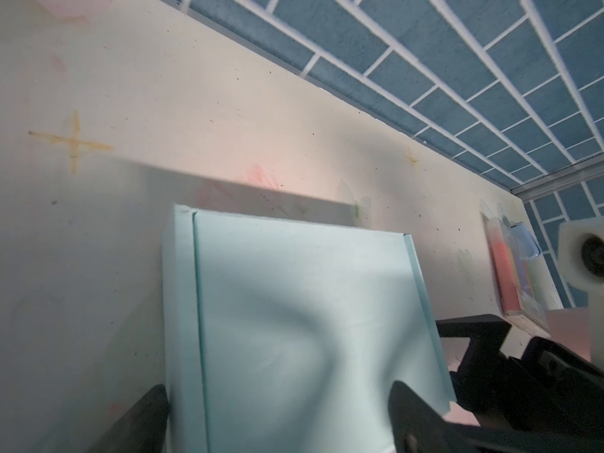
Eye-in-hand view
By my estimate, the spot at (330, 389) is 10 cm from the camera.
Taking the spot at (142, 357) as the reference, the spot at (532, 30) is farther away by 20 cm.
The depth at the spot at (475, 410) is 18 cm.
The camera sees the spot at (295, 234) at a depth of 12 cm.
Seen from the camera, the spot at (464, 367) lies at a depth of 19 cm.
